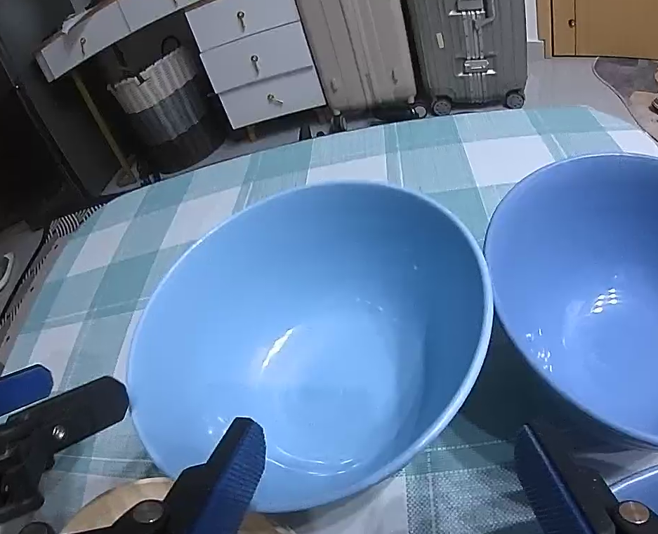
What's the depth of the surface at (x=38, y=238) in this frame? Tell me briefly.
Maybe 170 cm.
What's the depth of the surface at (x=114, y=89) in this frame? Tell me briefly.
Maybe 132 cm.
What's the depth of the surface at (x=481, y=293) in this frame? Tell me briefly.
Maybe 15 cm.
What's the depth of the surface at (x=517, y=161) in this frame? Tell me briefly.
Maybe 34 cm.
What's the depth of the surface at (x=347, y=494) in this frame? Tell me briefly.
Maybe 12 cm.
